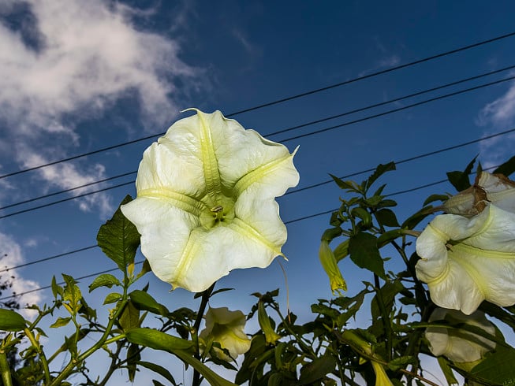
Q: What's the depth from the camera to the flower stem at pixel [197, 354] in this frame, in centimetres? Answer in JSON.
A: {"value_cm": 59.0}
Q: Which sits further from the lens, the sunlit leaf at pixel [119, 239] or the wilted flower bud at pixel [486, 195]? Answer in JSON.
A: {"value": "wilted flower bud"}
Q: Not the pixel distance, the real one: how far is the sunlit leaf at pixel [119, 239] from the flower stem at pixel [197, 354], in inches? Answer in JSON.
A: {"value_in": 5.2}
